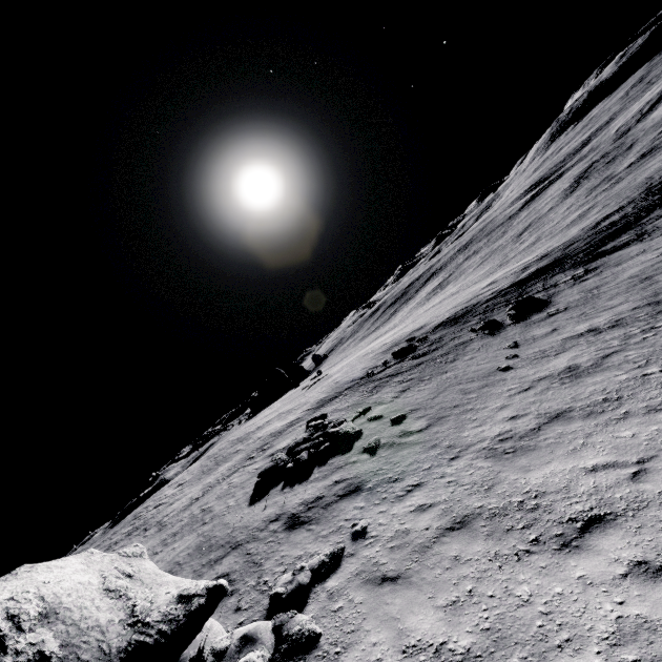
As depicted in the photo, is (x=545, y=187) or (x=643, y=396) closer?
(x=643, y=396)

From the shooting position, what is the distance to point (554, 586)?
4660 mm

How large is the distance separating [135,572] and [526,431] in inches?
390

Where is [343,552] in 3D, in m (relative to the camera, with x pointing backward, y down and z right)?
(-7.66, 5.05, 0.27)

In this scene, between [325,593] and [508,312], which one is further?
[508,312]

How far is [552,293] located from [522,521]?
62.9 ft

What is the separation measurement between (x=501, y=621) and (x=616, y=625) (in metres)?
1.30

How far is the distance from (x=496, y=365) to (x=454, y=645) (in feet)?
40.4

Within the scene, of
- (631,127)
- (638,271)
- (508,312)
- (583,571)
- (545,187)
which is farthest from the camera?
(545,187)

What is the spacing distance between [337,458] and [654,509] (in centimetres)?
975

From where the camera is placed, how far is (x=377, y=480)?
10.2 m

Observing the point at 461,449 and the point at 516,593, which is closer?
the point at 516,593

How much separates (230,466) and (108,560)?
16.1 metres

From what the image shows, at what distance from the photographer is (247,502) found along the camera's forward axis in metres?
13.3

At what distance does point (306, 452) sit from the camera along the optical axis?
14744 millimetres

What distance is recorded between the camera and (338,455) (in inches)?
534

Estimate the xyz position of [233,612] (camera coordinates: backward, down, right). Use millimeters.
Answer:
(-7427, 6237, -2155)

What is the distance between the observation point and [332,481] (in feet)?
38.1

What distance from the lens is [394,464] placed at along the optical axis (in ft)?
35.2

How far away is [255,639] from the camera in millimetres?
6000

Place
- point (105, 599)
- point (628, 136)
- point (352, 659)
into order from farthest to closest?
point (628, 136)
point (105, 599)
point (352, 659)

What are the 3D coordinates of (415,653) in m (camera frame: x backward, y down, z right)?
(-4.71, 4.52, 1.18)

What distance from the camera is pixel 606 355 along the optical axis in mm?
10940
